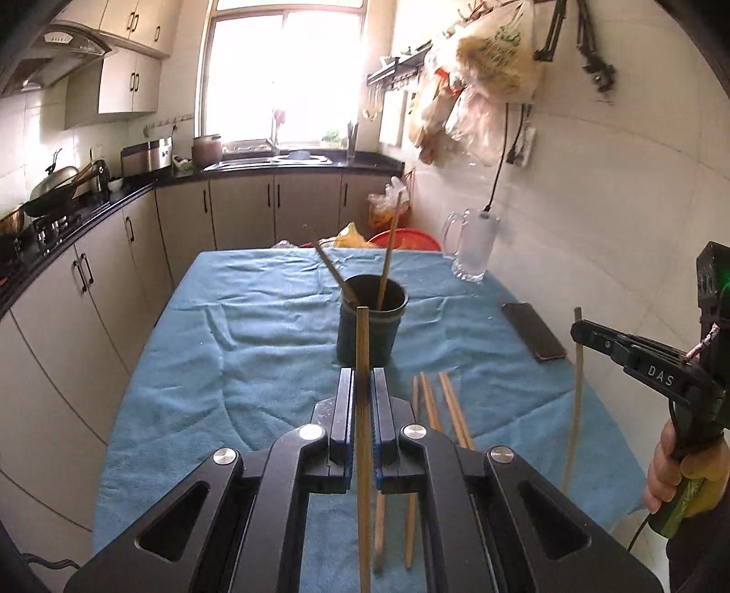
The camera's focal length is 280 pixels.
Prompt: what depth is the spot at (415, 70) at
In centimeters, please. Use a full sentence.
Response: In this image, the depth of the spot at (415, 70) is roughly 105.9 cm.

Prompt: What distance is there between the spot at (393, 138) and the spot at (153, 185) (centimeters)? Use a full sentence.
Response: The segment joining the spot at (393, 138) and the spot at (153, 185) has a length of 141.5 cm.

Prompt: What's the depth to the blue cloth seen at (256, 346) (centimeters)? Use a full sentence.
Response: Seen from the camera, the blue cloth seen at (256, 346) lies at a depth of 36.9 cm.

